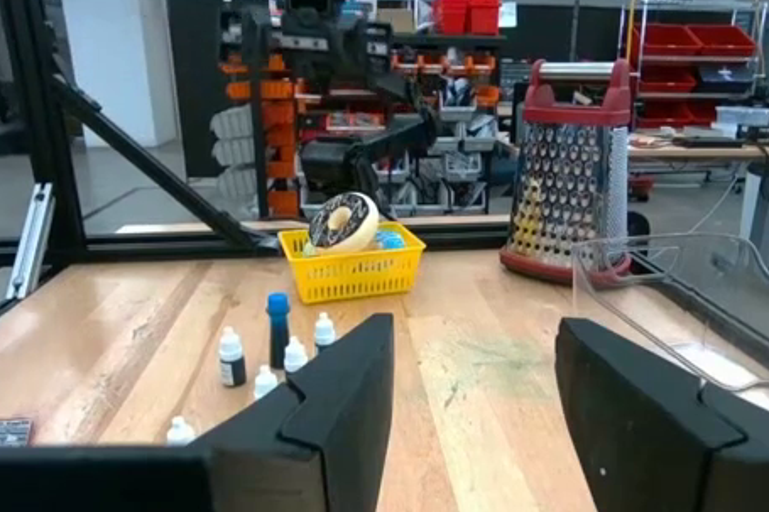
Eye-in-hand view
How far away along the pointing direction is the blue cap located at 276,299 from the gripper fingertips?
[A] 31.4 cm
[B] 53.3 cm
Answer:
[A]
gripper to the blue cap located at 276,299: go left or go right?
[A] right
[B] left
Answer:
[B]
